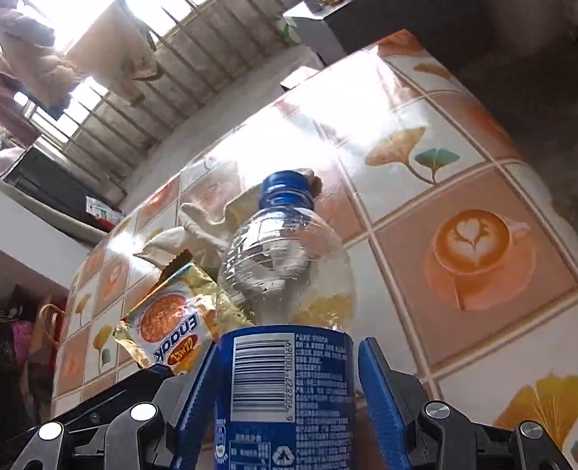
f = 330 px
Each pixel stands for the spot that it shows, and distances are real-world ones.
Q: distance between the spot at pixel 342,56 and the spot at pixel 97,206? Round it.
Answer: It comes to 150 centimeters.
Judging from the image, how far is the spot at pixel 452,40 from the spot at pixel 465,54? Round it.
Answer: They're about 9 centimeters apart.
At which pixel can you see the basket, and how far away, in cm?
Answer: This photo doesn't show any basket.
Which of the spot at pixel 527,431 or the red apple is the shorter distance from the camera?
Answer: I can't tell, because I don't see any red apple.
Distance, the empty Pepsi bottle at 285,424 to the spot at pixel 412,84? Round it.
Answer: The distance is about 30 centimeters.
